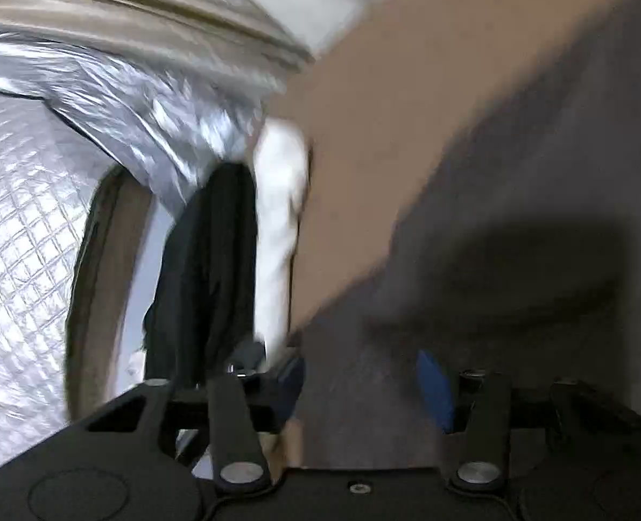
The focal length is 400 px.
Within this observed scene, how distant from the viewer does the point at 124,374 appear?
45.27 inches

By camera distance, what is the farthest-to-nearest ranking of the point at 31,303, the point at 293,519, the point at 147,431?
the point at 31,303, the point at 147,431, the point at 293,519

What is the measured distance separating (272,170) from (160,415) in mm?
375

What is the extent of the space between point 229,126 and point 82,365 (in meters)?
0.872

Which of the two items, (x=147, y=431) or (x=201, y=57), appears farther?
(x=201, y=57)

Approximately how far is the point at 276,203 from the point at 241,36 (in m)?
0.838

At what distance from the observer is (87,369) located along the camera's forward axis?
1.099m

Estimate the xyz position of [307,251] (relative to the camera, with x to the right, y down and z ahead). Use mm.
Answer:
(-13, -9, 399)

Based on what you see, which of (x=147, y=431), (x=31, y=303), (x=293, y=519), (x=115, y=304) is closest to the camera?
(x=293, y=519)

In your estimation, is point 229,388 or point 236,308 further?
point 236,308

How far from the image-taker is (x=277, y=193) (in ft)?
1.388

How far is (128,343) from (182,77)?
82.4cm

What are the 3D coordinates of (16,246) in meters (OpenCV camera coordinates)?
(-0.802, -0.037, 0.818)

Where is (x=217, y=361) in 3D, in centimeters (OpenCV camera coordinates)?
(-11.2, 10.8, 41.0)

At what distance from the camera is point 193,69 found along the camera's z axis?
3.199ft

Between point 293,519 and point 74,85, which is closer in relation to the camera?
point 293,519

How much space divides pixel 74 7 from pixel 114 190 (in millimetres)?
573

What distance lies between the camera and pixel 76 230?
890mm

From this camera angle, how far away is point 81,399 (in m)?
1.077

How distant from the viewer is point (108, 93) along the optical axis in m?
0.941

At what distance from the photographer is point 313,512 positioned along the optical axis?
0.049 m

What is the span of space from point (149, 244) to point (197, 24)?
0.675m

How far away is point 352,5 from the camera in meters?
0.666
